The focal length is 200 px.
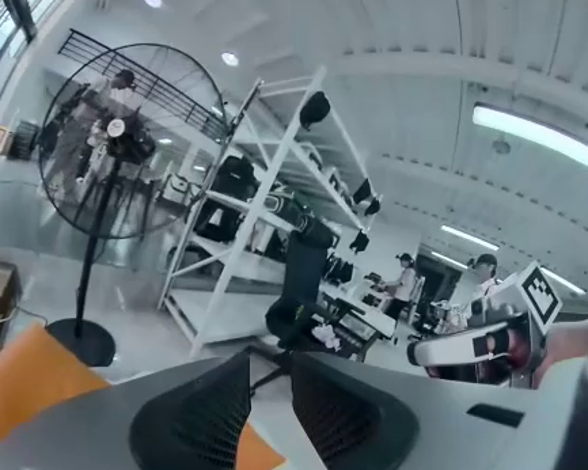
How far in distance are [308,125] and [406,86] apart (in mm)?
1615

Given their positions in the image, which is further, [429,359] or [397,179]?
[397,179]

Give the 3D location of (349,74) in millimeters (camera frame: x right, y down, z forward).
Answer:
(598, -1647, 1815)

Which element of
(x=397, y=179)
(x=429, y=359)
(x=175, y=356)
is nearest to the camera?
(x=429, y=359)

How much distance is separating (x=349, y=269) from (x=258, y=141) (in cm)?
189.0

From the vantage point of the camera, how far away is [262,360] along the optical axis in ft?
4.46

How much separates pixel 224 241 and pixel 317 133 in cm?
131.9

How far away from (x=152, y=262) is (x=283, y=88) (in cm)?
171.5

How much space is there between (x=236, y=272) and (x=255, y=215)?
357 millimetres

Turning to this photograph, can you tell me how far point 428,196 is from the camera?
384.2cm

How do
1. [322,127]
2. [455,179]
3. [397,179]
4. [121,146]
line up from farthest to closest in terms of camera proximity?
[397,179] → [455,179] → [322,127] → [121,146]

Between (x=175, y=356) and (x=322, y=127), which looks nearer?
(x=175, y=356)

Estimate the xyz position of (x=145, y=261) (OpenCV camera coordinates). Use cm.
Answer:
(-122.4, 20.8, 143.8)

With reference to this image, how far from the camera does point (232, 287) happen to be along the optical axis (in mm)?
2068

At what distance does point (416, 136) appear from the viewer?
254.3 cm

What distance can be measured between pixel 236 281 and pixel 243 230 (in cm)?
119.1

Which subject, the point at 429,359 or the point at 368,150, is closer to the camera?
the point at 429,359

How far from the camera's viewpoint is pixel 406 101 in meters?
2.05

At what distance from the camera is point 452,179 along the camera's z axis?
2805 millimetres

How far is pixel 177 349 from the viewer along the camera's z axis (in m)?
1.10

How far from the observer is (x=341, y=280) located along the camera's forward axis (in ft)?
8.32

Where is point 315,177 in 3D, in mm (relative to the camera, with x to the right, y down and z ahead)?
(157, -410, 1442)

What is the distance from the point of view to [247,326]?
1490 mm
